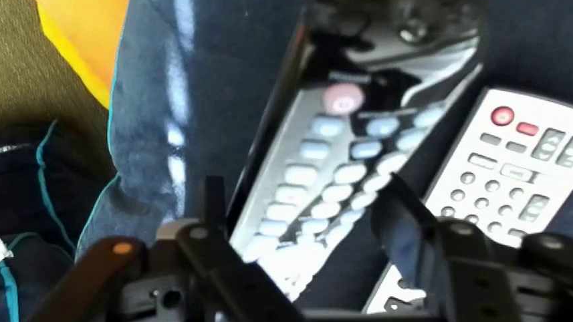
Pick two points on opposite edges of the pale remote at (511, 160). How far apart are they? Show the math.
True span ≈ 5.3 cm
Edge pixels: (461, 133), (570, 193)
Apparent span = √((570 - 461)² + (193 - 133)²) = 124 px
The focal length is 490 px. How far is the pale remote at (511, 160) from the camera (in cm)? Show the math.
Depth = focal length · true span / apparent span = 490 · 5.3 / 124 = 20.9 cm
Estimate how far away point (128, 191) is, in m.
0.284
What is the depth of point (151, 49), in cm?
24.0
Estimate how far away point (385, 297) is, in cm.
24.2
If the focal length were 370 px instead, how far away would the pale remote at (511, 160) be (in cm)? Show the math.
Depth = focal length · true span / apparent span = 370 · 5.3 / 124 = 15.8 cm
